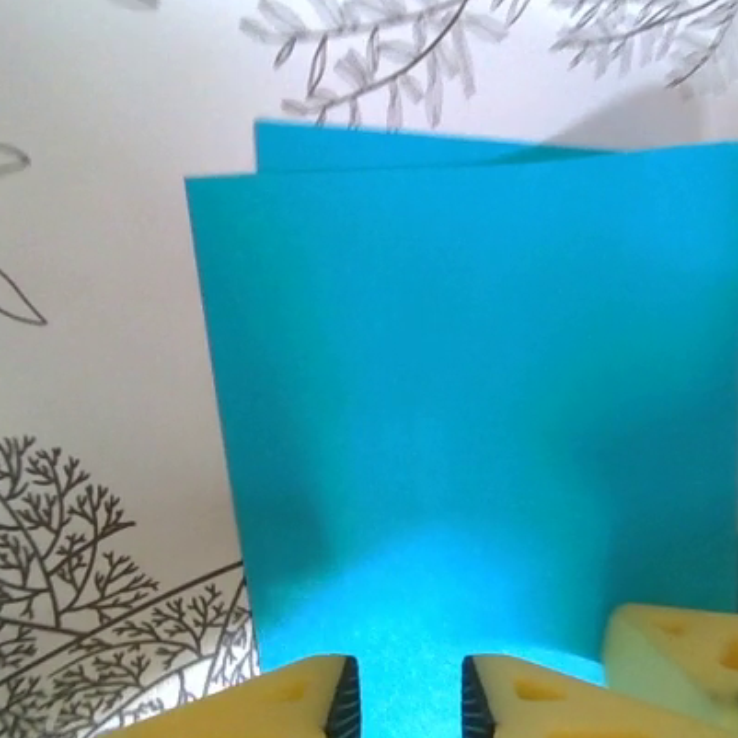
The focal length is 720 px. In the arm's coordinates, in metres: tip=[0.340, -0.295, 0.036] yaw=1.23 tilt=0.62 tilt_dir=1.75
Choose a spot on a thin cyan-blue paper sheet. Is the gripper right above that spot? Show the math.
Thin cyan-blue paper sheet: pixel (475, 365)
Where the gripper would land: (340, 626)
Error right in the image ~ 0.024 m
Error up in the image ~ 0.039 m
Image right, in the arm's axes = (cos(yaw), sin(yaw)) = (cos(1.23), sin(1.23)) = (0.334, 0.942)
Image up, in the arm's axes = (-sin(yaw), cos(yaw)) = (-0.942, 0.334)
Move = error right * image right + error up * image up = 0.024 * (0.334, 0.942) + 0.039 * (-0.942, 0.334) = (-0.029, 0.036) m
New position = tip + move = (0.340, -0.295) + (-0.029, 0.036) = (0.311, -0.259) m
Distance to move = sqrt((-0.029)**2 + 0.036**2) = 0.046 m
Lined up (within 0.02 m)? 0.046 >= 0.02, so no
